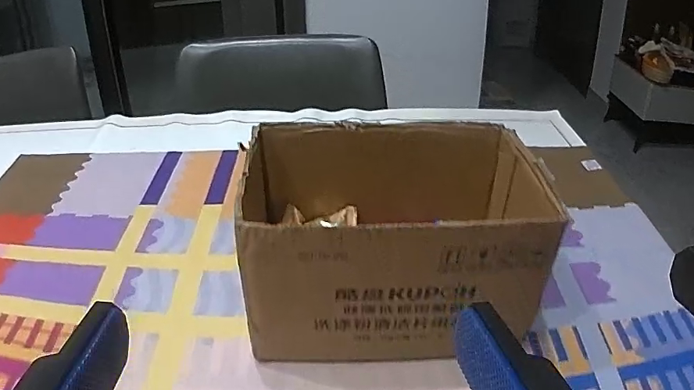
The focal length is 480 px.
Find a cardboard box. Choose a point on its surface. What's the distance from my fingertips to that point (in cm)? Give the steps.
Where the fingertips would meet: pixel (290, 304), depth ≈ 13.1 cm
Cardboard box: pixel (473, 185), depth ≈ 44.1 cm
Ahead = object depth − fingertip depth = 44.1 − 13.1 = 31.0 cm
Right of the fingertips ≈ 17.5 cm
Down from the fingertips ≈ -2.9 cm
Straight-line distance = √(ahead² + right² + down²) = √(31.0² + 17.5² + (-2.9)²) = 35.7 cm
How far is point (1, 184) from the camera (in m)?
0.66
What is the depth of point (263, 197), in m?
0.44
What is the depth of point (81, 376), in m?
0.09
